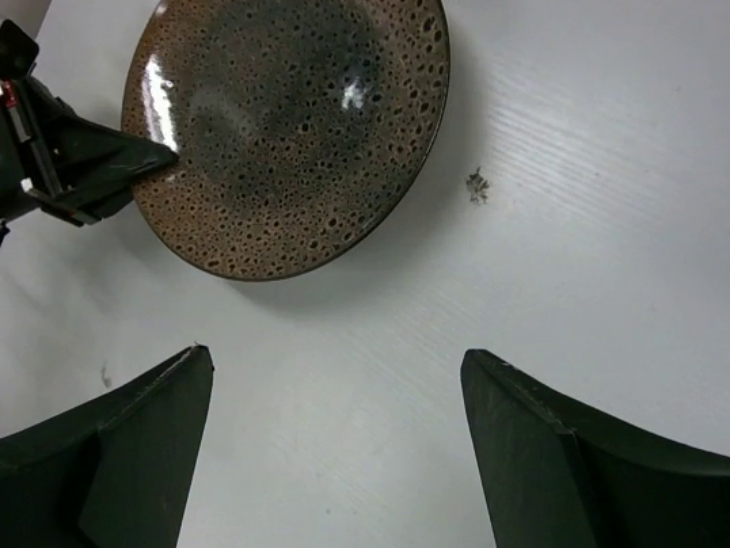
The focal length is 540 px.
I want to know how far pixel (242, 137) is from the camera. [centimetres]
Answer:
About 37.0 cm from the camera.
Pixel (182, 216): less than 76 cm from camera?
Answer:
Yes
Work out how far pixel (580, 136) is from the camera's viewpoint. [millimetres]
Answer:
Looks like 327 mm.
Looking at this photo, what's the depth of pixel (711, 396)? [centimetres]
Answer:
The depth is 29.3 cm.
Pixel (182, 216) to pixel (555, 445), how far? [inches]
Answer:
It's about 13.0 in.
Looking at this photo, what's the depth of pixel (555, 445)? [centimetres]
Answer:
Estimated at 8.5 cm.
